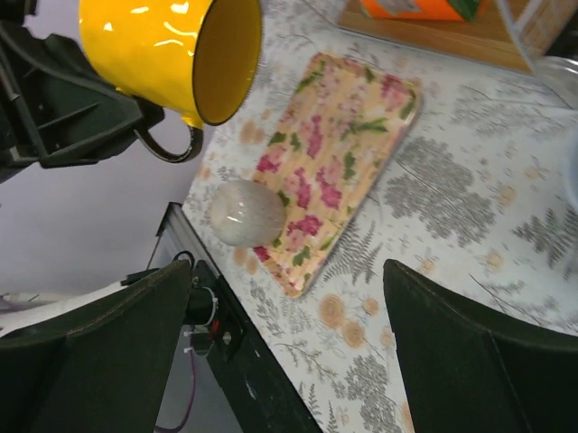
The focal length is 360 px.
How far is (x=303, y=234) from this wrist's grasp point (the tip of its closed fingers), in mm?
331

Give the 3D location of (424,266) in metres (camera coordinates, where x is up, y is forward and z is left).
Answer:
(-0.046, 0.352, -0.134)

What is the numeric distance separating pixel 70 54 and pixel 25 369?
0.285 meters

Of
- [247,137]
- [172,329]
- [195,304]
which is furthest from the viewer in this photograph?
[247,137]

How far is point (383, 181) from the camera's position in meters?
0.404

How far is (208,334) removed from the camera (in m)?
0.610

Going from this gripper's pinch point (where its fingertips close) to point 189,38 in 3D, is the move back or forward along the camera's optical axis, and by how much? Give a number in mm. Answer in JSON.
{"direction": "forward", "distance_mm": 35}

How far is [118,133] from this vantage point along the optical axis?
0.244 metres

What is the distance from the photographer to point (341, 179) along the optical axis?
445 millimetres

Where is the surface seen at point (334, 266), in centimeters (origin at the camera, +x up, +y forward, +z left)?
(-5.7, 43.6, -5.6)

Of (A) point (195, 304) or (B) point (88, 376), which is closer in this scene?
(B) point (88, 376)

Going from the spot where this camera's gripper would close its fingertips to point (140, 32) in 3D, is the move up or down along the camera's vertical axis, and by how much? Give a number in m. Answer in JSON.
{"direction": "up", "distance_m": 0.122}

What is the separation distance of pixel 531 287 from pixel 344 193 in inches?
8.64

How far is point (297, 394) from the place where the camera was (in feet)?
1.466

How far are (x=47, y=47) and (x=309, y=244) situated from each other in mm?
334

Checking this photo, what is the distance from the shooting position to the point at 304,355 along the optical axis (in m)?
0.447

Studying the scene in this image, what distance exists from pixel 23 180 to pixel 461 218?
0.720 metres

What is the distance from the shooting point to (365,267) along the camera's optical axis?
1.323 feet

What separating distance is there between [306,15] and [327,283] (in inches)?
16.91

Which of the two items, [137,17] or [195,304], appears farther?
[195,304]

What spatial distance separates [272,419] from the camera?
470 millimetres

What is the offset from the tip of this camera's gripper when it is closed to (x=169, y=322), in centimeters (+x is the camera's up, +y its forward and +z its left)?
(-1.6, -2.7, 4.0)

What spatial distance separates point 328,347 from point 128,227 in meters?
0.571

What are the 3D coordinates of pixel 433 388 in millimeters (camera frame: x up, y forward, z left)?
(-46, 97, -40)

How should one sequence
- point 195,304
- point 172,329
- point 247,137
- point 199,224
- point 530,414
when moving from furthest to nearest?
point 199,224
point 247,137
point 195,304
point 172,329
point 530,414

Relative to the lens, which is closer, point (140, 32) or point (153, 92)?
point (140, 32)

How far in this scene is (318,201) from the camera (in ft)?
1.540
